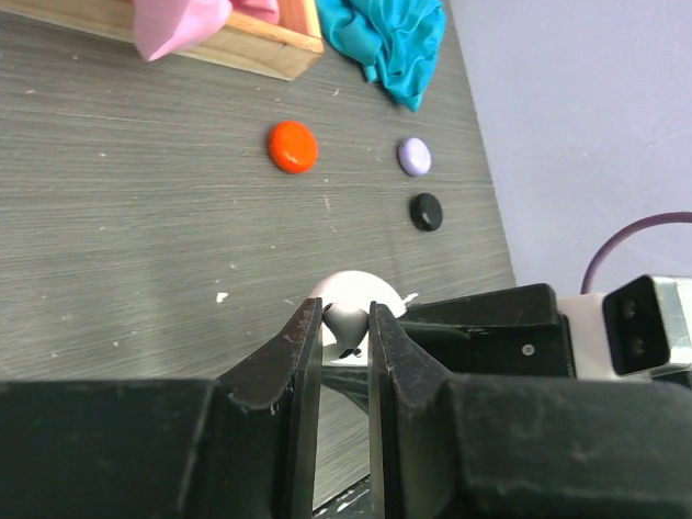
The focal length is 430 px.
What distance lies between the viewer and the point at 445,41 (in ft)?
2.256

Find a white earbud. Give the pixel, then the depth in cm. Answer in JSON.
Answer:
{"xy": [348, 324], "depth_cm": 14.8}

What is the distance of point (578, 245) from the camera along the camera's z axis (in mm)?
661

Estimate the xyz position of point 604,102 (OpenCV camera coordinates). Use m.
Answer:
(0.376, -0.228, 0.618)

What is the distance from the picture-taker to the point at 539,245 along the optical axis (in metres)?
0.701

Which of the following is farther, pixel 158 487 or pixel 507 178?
pixel 507 178

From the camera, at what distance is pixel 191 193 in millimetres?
338

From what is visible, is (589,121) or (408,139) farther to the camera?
(589,121)

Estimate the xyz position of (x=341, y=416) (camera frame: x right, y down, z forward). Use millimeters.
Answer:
(-4, 145, 396)

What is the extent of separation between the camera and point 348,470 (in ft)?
1.276

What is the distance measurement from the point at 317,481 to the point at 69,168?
0.307 m

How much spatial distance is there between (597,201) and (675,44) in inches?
8.54

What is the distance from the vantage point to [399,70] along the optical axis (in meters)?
0.522

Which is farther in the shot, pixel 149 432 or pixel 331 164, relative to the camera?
pixel 331 164

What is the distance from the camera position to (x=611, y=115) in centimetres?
61.4

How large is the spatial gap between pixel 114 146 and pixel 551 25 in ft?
2.168

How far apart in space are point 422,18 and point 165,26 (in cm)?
39.8

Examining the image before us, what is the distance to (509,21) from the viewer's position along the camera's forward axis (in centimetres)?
70.1
